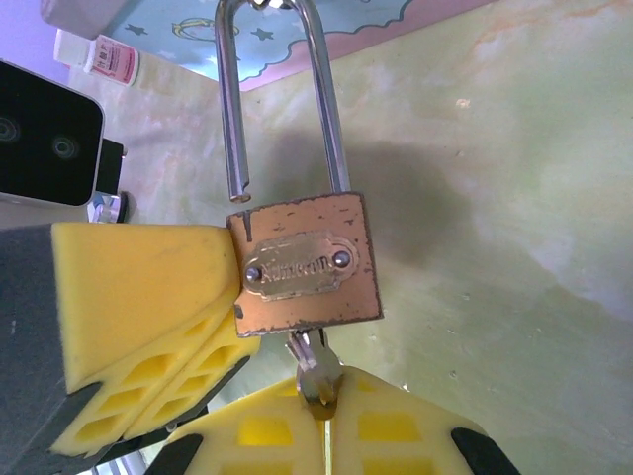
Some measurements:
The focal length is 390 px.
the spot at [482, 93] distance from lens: 4 inches.
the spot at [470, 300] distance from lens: 4 inches.
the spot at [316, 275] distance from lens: 3 inches.
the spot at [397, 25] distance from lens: 4 inches.
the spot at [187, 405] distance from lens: 4 inches.
